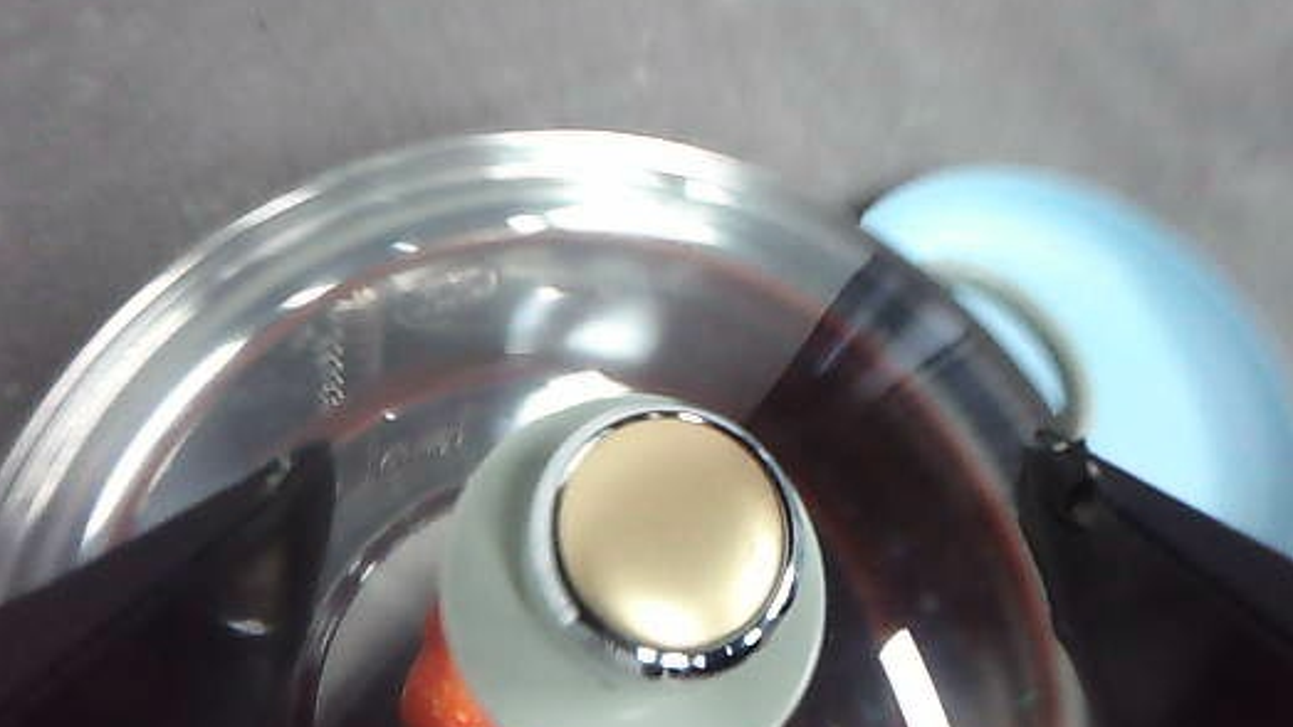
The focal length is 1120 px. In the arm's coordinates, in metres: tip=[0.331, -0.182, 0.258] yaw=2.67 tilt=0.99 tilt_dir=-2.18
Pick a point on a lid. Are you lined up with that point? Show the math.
Lid: pixel (676, 565)
Where the gripper would land if it went straight down: (618, 601)
Offset right in the image ≈ 0.009 m
Offset up in the image ≈ 0.006 m
Image right, in the arm's axes = (cos(yaw), sin(yaw)) = (cos(2.67), sin(2.67)) = (-0.891, 0.454)
Image up, in the arm's axes = (-sin(yaw), cos(yaw)) = (-0.454, -0.891)
Move = offset right × image right + offset up × image up = 0.009 × (-0.891, 0.454) + 0.006 × (-0.454, -0.891) = (-0.011, -0.001) m
Target = tip + move = (0.331, -0.182) + (-0.011, -0.001) = (0.320, -0.183) m
Distance to move = √((-0.011)² + (-0.001)²) = 0.011 m
Lined up (within 0.02 m)? 0.011 < 0.02, so yes
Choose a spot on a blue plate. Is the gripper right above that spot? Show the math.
Blue plate: pixel (1138, 342)
Where the gripper would land if it went straight down: (618, 601)
Offset right in the image ≈ 0.241 m
Offset up in the image ≈ 0.181 m
Image right, in the arm's axes = (cos(yaw), sin(yaw)) = (cos(2.67), sin(2.67)) = (-0.891, 0.454)
Image up, in the arm's axes = (-sin(yaw), cos(yaw)) = (-0.454, -0.891)
Move = offset right × image right + offset up × image up = 0.241 × (-0.891, 0.454) + 0.181 × (-0.454, -0.891) = (-0.297, -0.052) m
Target = tip + move = (0.331, -0.182) + (-0.297, -0.052) = (0.034, -0.234) m
Distance to move = √((-0.297)² + (-0.052)²) = 0.302 m
Lined up (within 0.02 m)? 0.302 ≥ 0.02, so no
